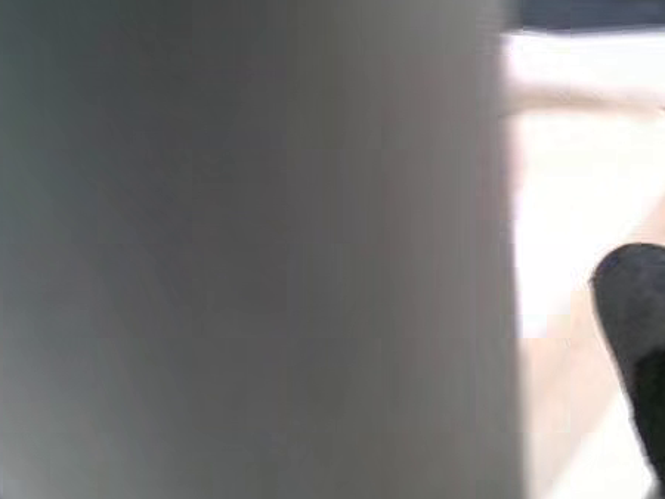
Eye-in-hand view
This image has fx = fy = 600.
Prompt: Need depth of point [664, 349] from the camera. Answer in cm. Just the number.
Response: 6.2

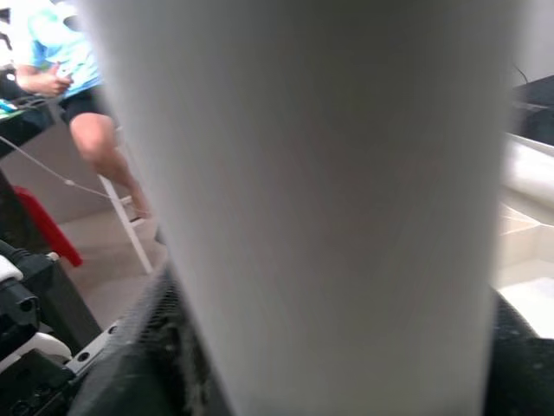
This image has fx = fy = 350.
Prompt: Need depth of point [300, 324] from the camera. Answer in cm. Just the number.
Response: 5.5

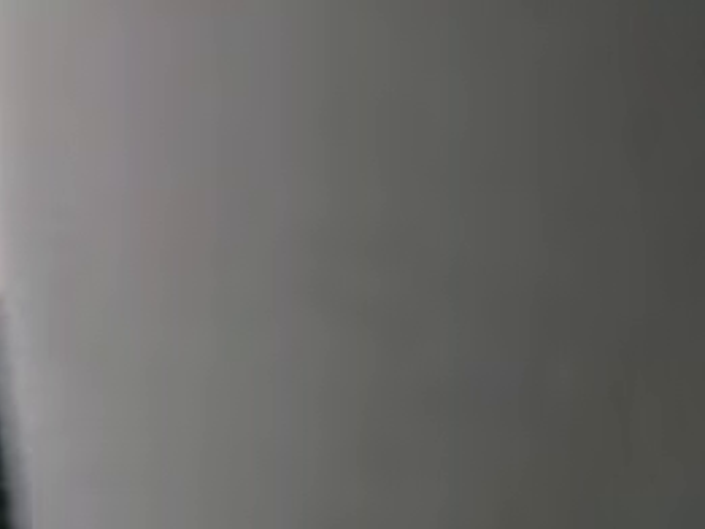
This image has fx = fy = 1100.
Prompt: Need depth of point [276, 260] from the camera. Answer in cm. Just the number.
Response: 5.4

